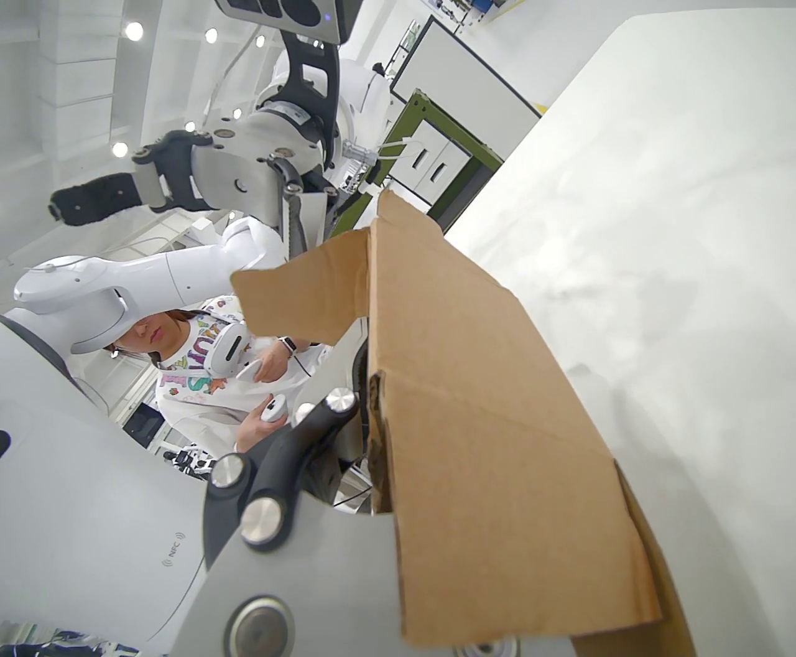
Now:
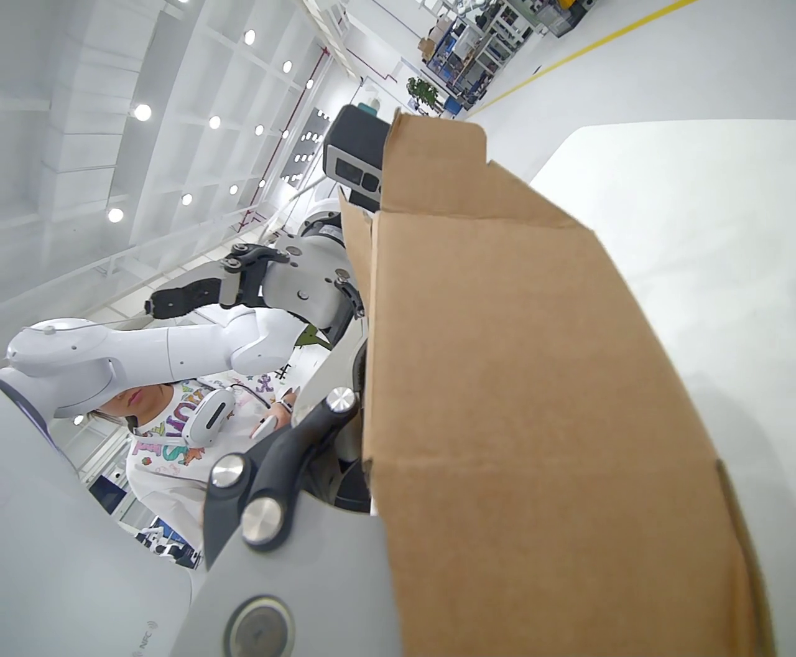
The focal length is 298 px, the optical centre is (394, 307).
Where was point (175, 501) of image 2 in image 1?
[204, 425]
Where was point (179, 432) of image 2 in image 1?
[201, 364]
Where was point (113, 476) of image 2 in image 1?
[153, 403]
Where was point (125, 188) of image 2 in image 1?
[126, 119]
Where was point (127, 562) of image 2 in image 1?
[155, 483]
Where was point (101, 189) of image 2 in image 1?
[101, 122]
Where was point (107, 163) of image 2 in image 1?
[104, 92]
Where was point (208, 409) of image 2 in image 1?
[225, 342]
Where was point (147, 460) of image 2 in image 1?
[174, 391]
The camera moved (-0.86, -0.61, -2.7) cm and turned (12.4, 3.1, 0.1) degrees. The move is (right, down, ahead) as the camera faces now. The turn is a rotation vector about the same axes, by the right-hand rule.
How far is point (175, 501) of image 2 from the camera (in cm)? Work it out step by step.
Match in image 1: (204, 425)
Lens distortion: too large to triangulate
Depth ~ 65.1 cm
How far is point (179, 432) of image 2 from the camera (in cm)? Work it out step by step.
Match in image 1: (201, 364)
Lens distortion: too large to triangulate
Depth ~ 68.7 cm
